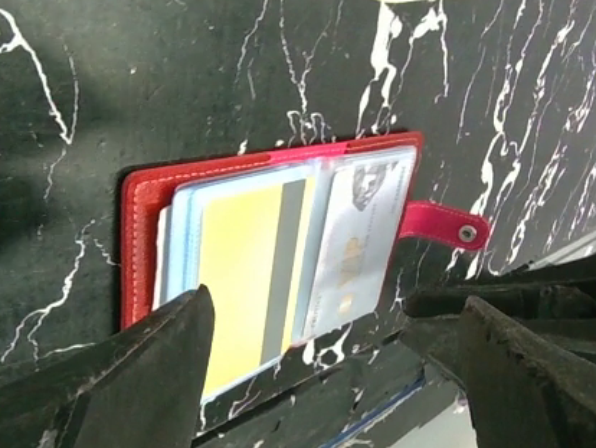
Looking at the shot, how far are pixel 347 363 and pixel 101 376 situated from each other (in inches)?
10.41

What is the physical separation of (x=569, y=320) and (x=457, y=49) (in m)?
0.146

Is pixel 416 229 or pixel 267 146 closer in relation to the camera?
pixel 267 146

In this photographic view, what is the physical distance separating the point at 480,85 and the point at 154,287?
21.3 cm

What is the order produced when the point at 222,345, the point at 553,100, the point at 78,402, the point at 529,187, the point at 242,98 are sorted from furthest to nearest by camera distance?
the point at 529,187, the point at 553,100, the point at 222,345, the point at 242,98, the point at 78,402

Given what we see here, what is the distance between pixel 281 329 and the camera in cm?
24.7

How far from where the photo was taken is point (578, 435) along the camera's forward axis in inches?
2.73

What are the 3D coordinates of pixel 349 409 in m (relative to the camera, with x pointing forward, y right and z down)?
(0.368, 0.034, 0.122)

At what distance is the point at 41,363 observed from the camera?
0.182m

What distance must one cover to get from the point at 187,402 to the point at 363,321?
210 mm

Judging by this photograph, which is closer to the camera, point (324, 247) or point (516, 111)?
point (324, 247)

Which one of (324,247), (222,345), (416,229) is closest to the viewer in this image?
(222,345)

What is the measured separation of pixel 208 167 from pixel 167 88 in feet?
0.101

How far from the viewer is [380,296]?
1.082 feet

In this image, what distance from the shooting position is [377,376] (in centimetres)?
37.8

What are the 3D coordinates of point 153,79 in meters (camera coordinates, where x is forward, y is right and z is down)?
(0.168, -0.042, -0.042)

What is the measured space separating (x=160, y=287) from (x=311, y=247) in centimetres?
7.2

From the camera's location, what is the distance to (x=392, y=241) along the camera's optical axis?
0.288 metres

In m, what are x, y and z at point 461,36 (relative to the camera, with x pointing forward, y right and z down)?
(0.273, 0.081, -0.092)

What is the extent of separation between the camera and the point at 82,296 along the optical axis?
182 millimetres

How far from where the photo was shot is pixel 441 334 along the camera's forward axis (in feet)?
0.707

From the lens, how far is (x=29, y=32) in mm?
139
